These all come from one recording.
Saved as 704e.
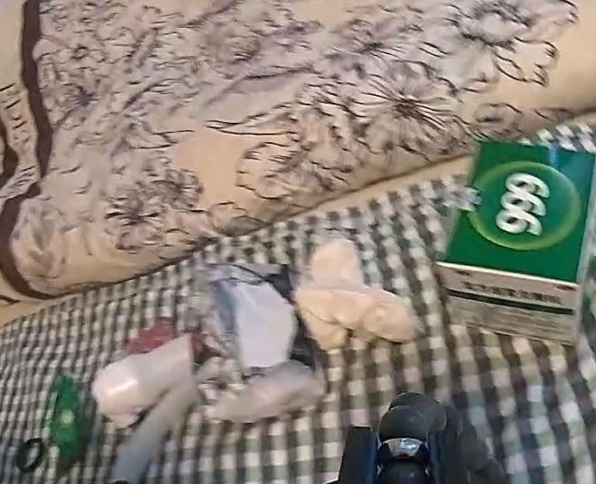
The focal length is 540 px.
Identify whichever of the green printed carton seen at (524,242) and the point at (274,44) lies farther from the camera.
point at (274,44)
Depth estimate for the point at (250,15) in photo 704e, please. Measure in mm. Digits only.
599
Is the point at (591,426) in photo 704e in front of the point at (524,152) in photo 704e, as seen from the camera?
Yes
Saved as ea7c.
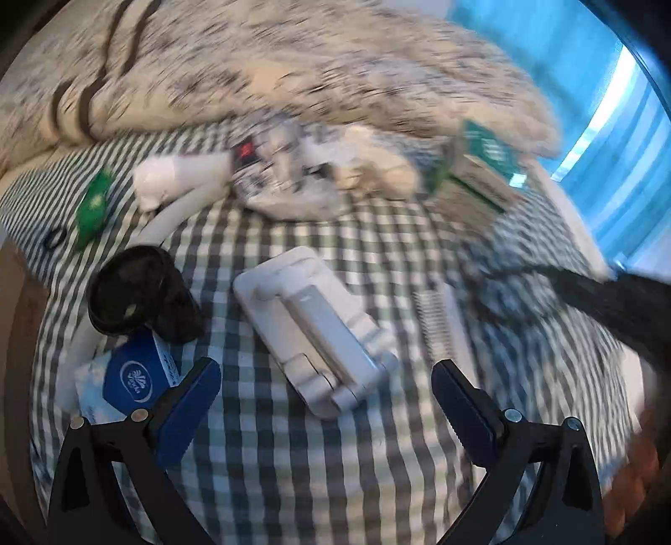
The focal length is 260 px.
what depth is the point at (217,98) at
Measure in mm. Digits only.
244
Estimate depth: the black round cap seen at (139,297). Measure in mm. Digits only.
113
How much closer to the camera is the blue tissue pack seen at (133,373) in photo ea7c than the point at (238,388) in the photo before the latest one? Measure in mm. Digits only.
237
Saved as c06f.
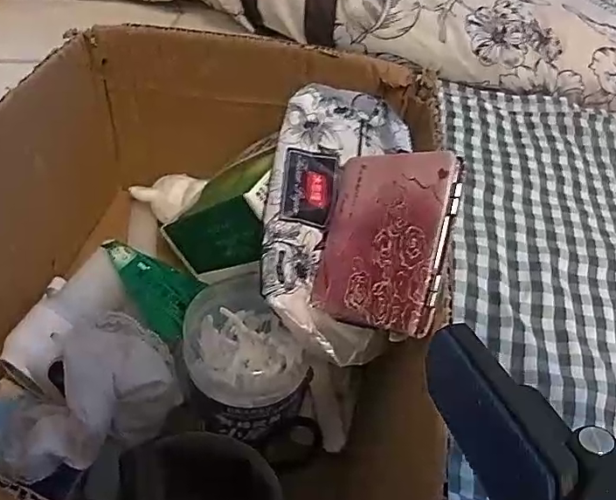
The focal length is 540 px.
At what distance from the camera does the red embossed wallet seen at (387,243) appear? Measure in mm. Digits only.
210
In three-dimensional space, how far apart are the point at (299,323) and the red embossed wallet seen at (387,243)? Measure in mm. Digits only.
49
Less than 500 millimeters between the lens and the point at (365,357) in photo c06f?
Yes
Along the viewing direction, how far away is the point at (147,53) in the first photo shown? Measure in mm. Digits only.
681
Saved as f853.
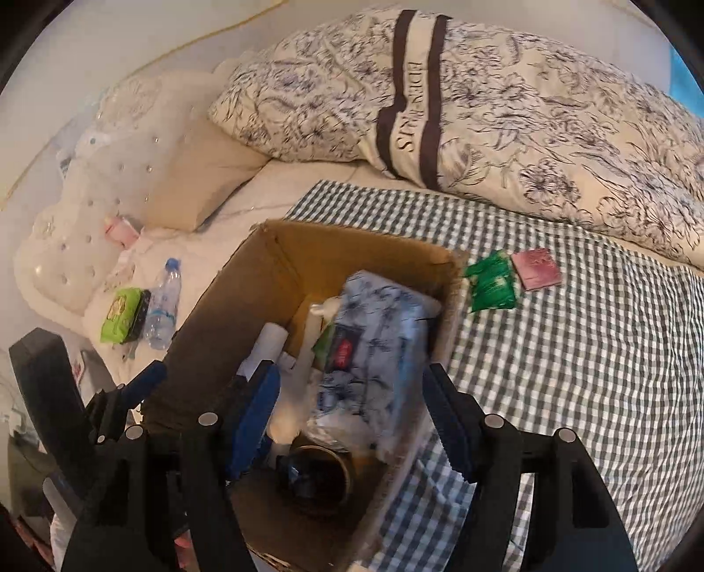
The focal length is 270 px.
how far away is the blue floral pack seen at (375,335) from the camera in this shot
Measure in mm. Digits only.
172
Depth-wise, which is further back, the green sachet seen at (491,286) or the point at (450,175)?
point at (450,175)
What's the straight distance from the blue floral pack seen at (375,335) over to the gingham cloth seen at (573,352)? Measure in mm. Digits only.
277
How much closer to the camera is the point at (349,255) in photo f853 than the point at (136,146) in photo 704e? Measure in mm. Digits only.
295
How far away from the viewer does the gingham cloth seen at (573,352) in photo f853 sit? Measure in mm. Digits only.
251
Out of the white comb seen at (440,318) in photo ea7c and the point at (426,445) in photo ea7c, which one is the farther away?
white comb seen at (440,318) in photo ea7c
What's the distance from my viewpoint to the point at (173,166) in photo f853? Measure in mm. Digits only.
689
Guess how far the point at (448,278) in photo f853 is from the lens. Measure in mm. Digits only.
206
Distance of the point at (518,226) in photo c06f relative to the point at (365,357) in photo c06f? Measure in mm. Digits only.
256
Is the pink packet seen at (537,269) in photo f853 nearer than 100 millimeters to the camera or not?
No
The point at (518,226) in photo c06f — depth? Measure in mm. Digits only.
424
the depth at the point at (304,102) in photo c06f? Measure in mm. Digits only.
260
